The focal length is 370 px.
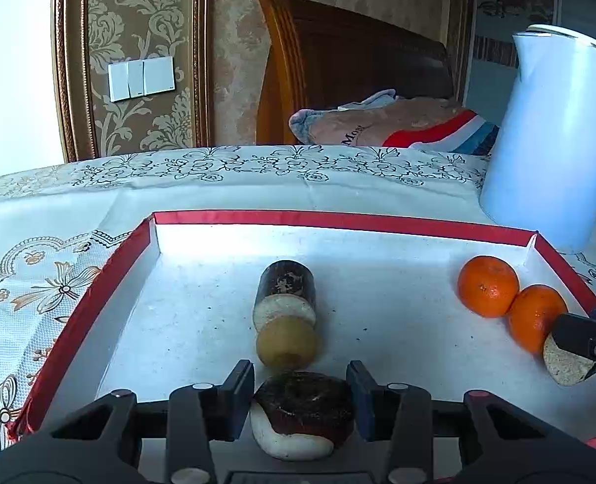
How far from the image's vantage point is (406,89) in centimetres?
175.6

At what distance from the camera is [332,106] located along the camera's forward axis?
125.3 cm

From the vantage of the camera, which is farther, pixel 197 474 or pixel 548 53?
pixel 548 53

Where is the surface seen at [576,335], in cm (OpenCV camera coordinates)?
(14.0, 4.3, 14.3)

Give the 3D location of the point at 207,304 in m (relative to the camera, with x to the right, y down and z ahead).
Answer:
(-0.057, 0.039, 0.227)

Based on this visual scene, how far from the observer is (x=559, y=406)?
0.160 metres

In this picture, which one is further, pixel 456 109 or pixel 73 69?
pixel 456 109

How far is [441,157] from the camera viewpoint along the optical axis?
1.847 ft

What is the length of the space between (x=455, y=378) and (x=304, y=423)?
0.109m

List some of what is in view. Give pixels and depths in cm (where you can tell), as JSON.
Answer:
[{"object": "white Midea kettle", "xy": [561, 149], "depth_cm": 29.8}, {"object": "red-rimmed white tray", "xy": [334, 221], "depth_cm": 27.2}, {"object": "lace tablecloth", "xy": [7, 297]}, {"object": "small yellow-green fruit", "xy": [287, 344], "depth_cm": 17.4}]

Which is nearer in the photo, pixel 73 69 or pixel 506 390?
pixel 506 390

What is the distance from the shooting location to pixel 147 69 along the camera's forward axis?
2.524 feet

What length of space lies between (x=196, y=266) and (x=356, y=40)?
4.586ft

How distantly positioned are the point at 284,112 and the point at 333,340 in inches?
39.94

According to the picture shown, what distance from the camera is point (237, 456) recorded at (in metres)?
0.139

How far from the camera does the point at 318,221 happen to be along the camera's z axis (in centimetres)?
27.1

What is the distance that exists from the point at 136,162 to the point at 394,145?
71.8cm

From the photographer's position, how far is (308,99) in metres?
1.140
